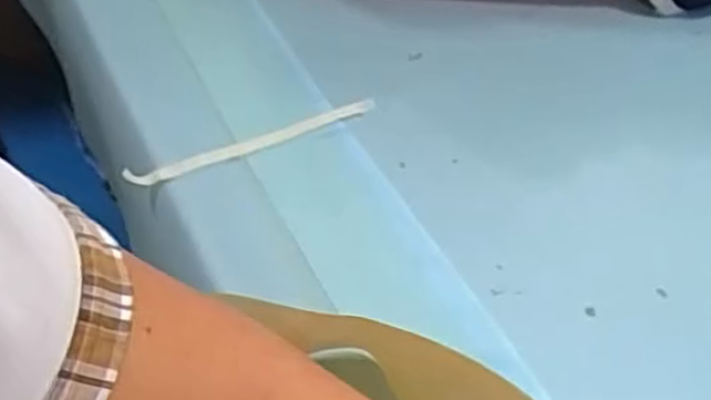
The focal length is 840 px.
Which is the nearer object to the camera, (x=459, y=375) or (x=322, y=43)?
(x=459, y=375)

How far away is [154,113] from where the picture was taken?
48.0cm

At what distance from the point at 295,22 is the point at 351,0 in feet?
0.142

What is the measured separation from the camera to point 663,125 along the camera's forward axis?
1.425 feet

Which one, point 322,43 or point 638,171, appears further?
point 322,43

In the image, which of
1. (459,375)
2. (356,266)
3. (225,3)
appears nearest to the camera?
(459,375)

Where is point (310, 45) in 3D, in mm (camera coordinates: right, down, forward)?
(-26, -91, 500)

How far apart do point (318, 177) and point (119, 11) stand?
0.207m

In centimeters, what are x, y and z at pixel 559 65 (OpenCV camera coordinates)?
(11.7, -7.7, 47.4)

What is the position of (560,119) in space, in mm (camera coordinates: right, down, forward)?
(111, -44, 444)

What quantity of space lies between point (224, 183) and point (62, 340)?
211 millimetres

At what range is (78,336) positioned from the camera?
23.2 cm

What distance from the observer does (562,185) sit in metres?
0.422

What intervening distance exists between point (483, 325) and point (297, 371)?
0.135m

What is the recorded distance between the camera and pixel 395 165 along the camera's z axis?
43.7 centimetres

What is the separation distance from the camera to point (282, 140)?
17.85 inches

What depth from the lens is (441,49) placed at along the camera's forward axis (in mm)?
497

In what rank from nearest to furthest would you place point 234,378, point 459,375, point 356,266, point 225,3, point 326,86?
1. point 234,378
2. point 459,375
3. point 356,266
4. point 326,86
5. point 225,3

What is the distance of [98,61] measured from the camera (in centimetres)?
52.8

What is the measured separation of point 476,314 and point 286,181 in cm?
11.9

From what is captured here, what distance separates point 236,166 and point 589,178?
0.598 ft

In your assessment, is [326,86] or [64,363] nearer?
[64,363]

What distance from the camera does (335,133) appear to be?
0.454 meters
